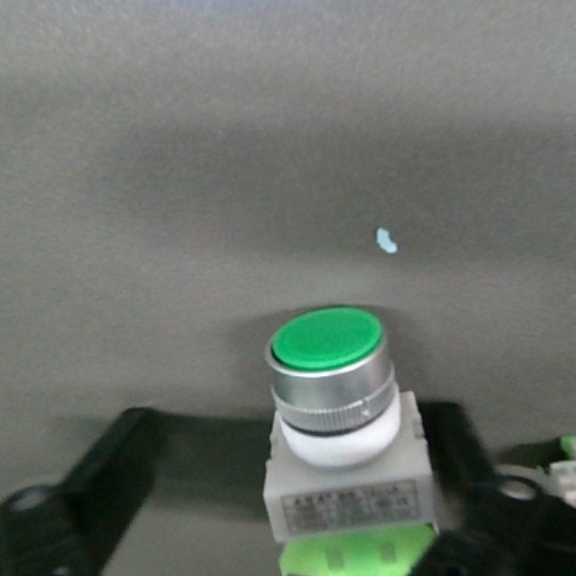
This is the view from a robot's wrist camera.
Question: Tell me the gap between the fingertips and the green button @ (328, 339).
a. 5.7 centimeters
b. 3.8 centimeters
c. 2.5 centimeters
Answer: a

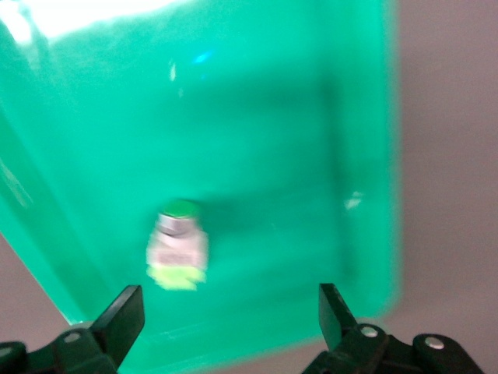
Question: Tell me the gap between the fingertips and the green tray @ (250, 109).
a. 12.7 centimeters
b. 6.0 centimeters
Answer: a

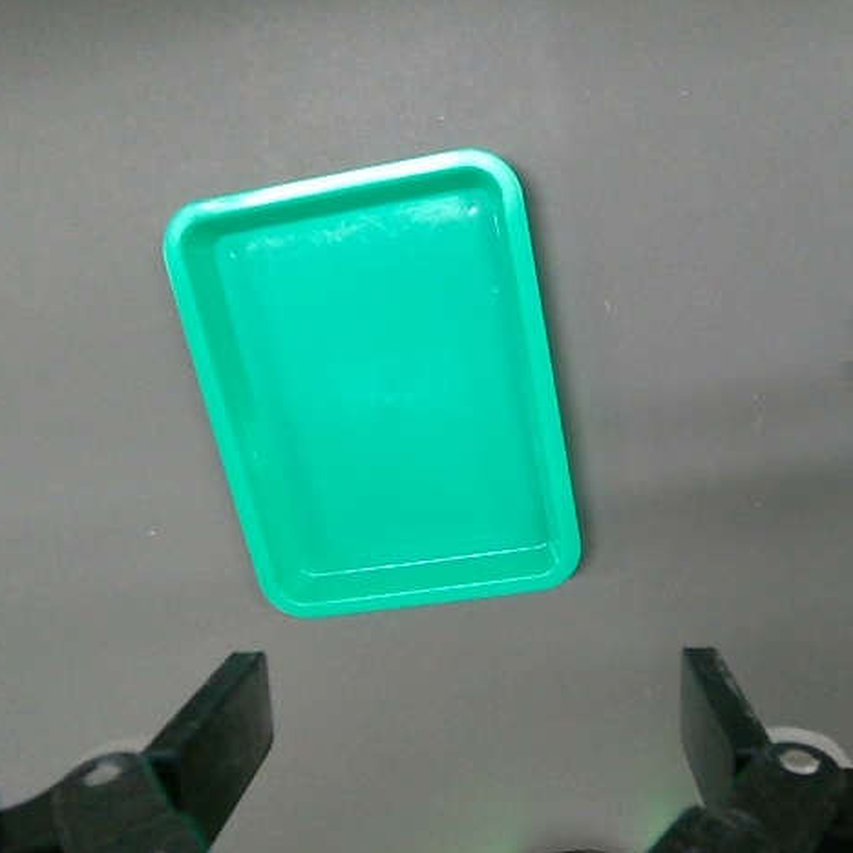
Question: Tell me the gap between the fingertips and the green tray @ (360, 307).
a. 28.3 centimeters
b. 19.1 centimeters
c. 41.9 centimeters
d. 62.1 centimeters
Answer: c

